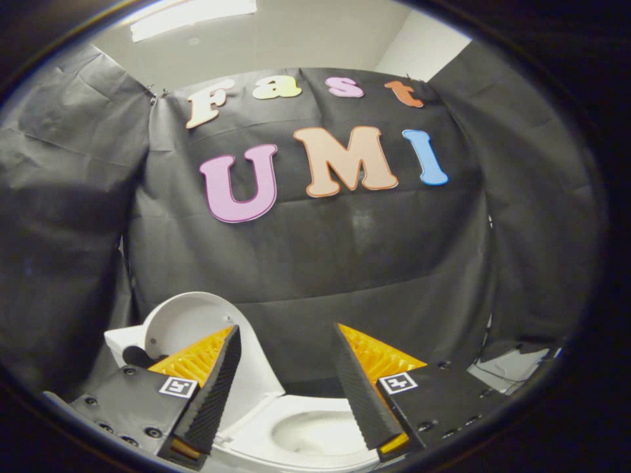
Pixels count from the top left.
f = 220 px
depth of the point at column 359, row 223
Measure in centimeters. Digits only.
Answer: 69.5
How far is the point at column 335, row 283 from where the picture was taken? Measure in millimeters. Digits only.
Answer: 670
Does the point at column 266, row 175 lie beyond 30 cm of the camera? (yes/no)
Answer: yes
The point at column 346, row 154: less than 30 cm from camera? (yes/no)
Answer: no
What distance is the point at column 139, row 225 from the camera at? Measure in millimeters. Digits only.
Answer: 634
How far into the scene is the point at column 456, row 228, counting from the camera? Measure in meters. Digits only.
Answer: 0.728
